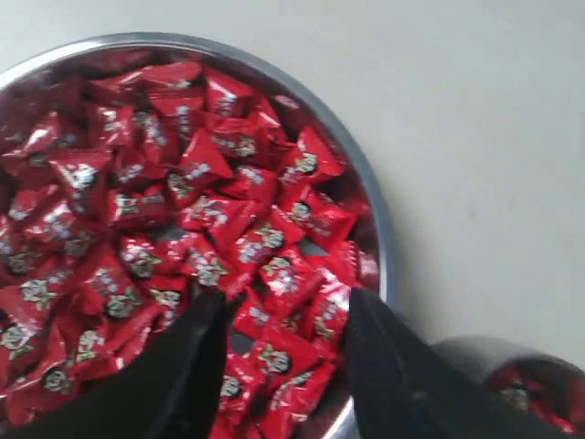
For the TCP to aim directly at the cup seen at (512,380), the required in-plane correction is 3.7 inches right and 2.6 inches down.
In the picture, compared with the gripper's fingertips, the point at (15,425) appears lower.
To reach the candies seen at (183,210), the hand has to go left.
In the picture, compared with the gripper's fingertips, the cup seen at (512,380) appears lower.
